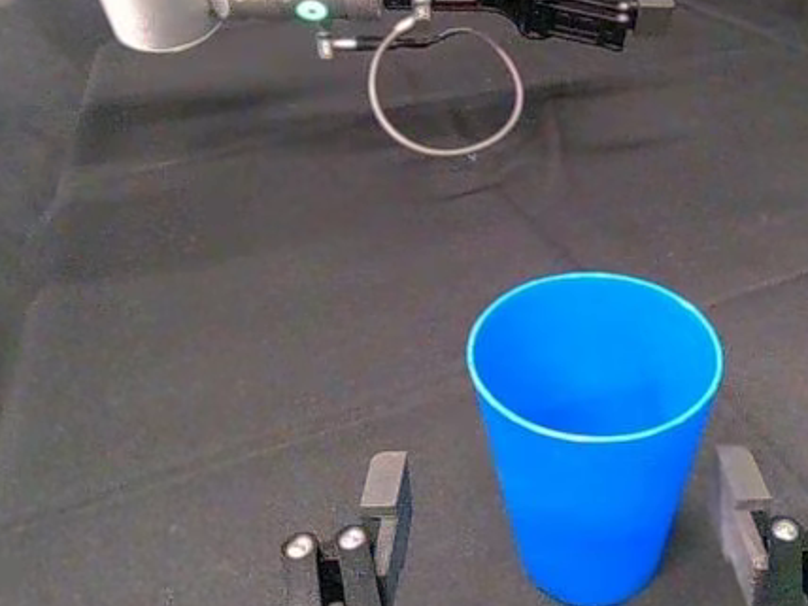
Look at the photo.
Input: how big is the blue cup lengthwise
(in cm)
Output: 9.0 cm
Input: How much is the width of the blue cup? (in cm)
Output: 5.6 cm
